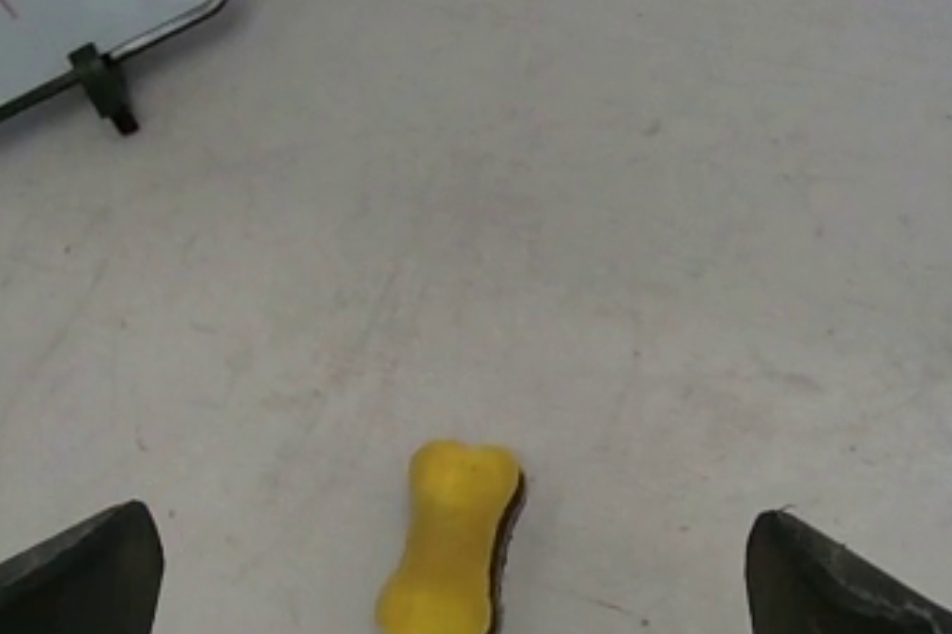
the yellow eraser near x=443, y=593 offset from gripper (L/R): 0.012 m left
camera range to the yellow eraser near x=443, y=593: 0.371 m
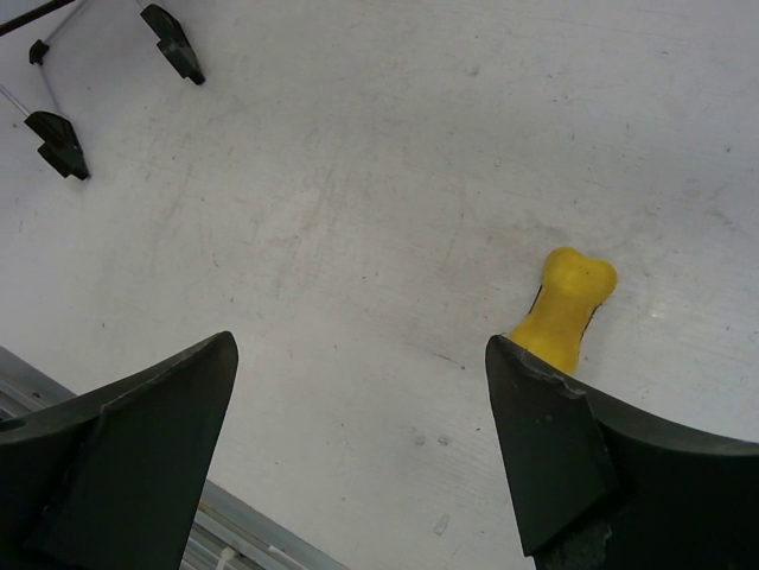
the small yellow bone-shaped eraser near x=578, y=282 offset from gripper (L/R): 0.117 m right
camera range to the small yellow bone-shaped eraser near x=578, y=282: 0.261 m
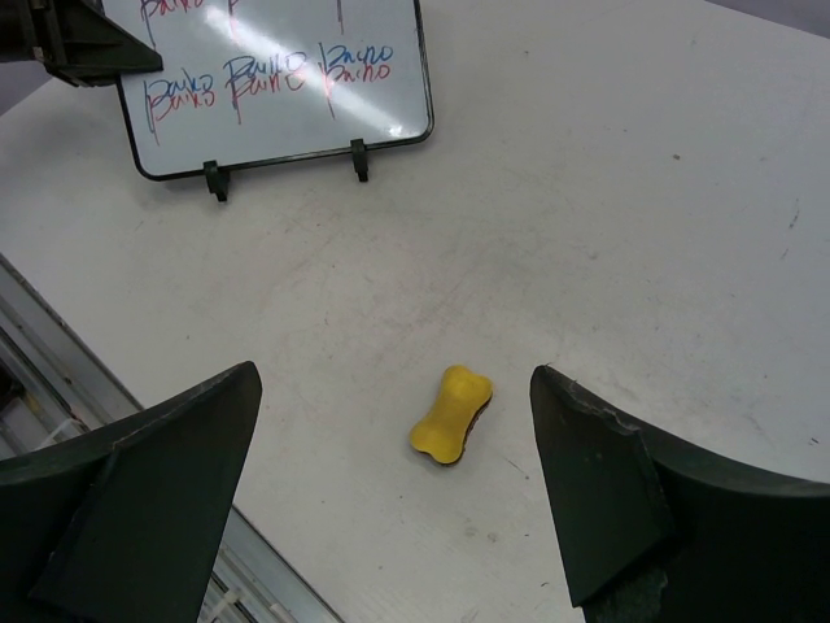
the yellow eraser near x=438, y=435 offset from gripper (L/R): 0.023 m right
camera range to the board near x=266, y=81: 0.488 m
